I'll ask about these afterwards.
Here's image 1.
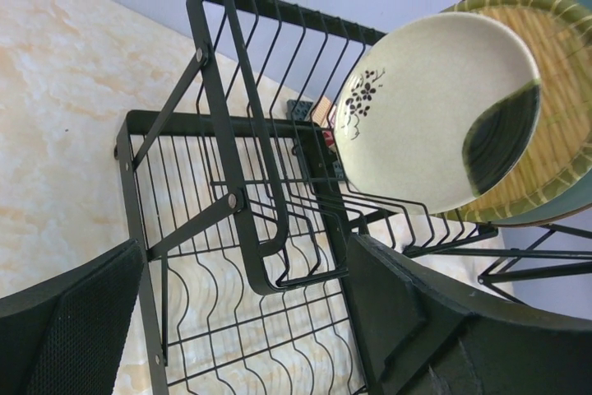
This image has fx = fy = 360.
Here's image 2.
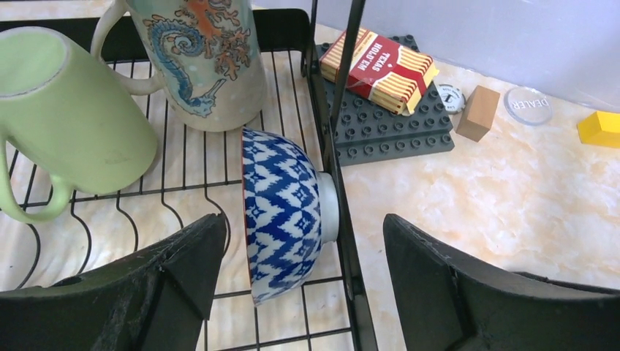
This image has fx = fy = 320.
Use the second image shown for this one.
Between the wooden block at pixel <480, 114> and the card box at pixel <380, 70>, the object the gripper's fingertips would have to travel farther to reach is the wooden block.
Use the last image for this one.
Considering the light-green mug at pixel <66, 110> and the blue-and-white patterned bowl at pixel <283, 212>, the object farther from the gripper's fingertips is the light-green mug.
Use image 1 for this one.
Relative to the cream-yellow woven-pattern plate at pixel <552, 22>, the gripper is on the left.
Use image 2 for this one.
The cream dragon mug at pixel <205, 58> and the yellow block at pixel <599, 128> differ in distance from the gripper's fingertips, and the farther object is the yellow block.
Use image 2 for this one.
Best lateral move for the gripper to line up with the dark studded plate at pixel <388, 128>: right.
